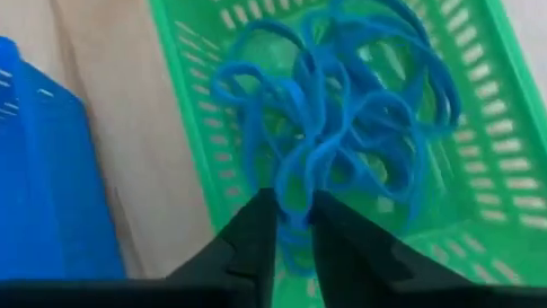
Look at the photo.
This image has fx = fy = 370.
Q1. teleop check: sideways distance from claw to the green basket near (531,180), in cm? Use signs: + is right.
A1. 8.1

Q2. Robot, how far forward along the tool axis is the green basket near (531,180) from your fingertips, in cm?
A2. 1.5

